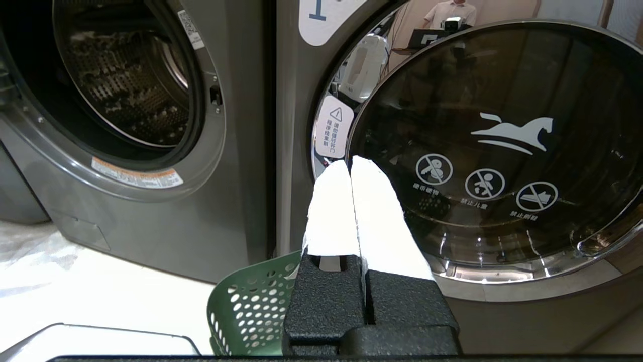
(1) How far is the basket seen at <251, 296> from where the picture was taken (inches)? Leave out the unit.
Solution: 26.4
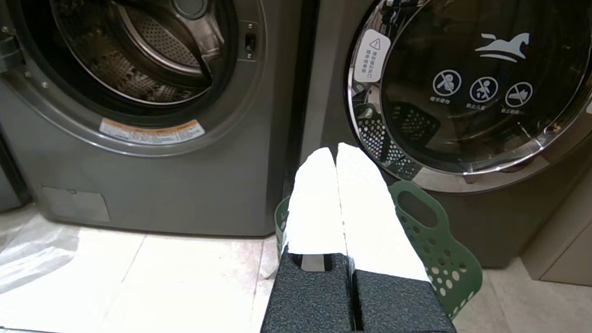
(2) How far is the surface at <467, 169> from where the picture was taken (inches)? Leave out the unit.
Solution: 32.3
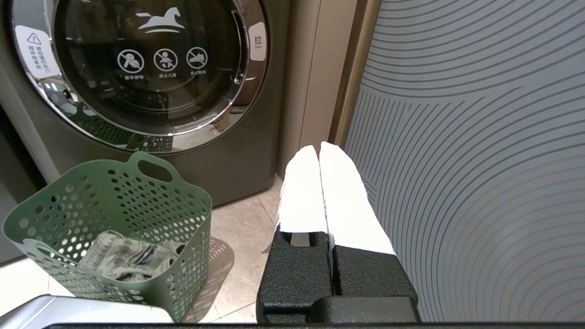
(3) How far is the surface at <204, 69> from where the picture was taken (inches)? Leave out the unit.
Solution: 30.4
